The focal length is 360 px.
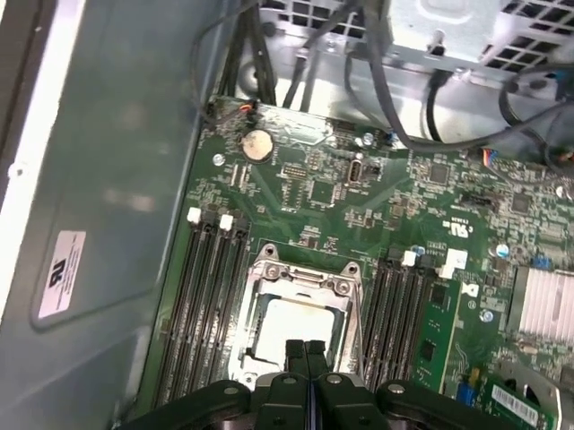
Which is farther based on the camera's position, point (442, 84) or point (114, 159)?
point (442, 84)

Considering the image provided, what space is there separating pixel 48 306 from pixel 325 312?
15.1cm

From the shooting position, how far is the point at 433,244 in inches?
9.24

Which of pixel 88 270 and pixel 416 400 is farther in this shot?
pixel 88 270

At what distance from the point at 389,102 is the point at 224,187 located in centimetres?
11.4

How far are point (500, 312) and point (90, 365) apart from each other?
242mm

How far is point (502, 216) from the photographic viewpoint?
0.774 feet

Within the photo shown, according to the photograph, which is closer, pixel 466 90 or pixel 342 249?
pixel 342 249

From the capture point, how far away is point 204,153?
23.8 cm

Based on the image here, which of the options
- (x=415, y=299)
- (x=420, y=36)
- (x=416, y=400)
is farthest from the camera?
(x=415, y=299)

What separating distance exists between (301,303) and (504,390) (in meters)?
0.121

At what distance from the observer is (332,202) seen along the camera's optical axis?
23.6 cm

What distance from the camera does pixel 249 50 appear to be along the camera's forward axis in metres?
0.258

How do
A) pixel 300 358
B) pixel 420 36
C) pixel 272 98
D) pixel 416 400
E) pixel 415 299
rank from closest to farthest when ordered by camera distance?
pixel 416 400, pixel 300 358, pixel 420 36, pixel 415 299, pixel 272 98

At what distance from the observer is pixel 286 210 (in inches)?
9.27

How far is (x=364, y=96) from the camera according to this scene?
25.4cm

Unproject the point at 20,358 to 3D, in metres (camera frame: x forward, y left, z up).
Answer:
(0.111, 0.084, -0.044)

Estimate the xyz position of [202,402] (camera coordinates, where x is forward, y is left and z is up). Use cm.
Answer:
(9.5, 2.2, -5.0)

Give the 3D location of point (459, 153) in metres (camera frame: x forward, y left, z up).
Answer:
(0.239, -0.118, 0.044)

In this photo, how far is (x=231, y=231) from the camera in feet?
0.736

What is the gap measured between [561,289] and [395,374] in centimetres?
11.9

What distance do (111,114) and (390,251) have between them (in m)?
0.165

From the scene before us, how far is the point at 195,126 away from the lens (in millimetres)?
231
